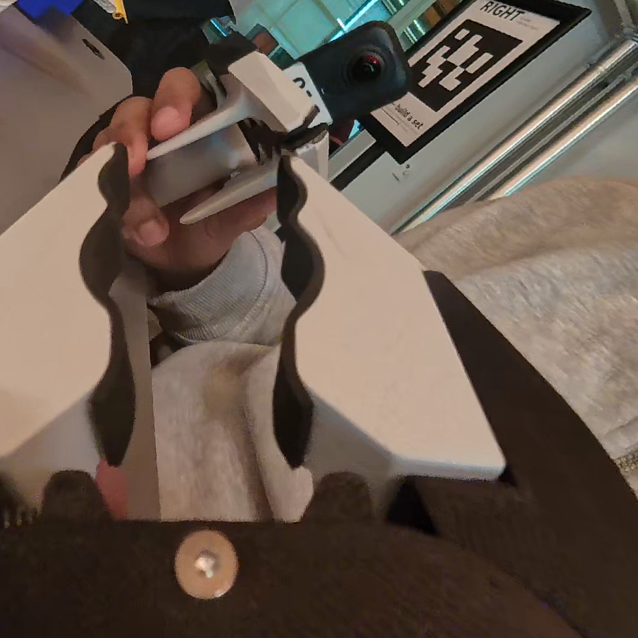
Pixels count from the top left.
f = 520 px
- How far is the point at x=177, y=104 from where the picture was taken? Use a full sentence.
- From the viewpoint of this photo, the point at x=177, y=104 is 7.7 inches away.
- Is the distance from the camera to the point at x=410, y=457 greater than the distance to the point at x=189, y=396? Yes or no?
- no
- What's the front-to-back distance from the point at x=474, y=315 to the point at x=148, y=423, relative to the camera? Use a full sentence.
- Measured from the camera, the point at x=148, y=423 sits behind the point at x=474, y=315 by 4.9 inches.
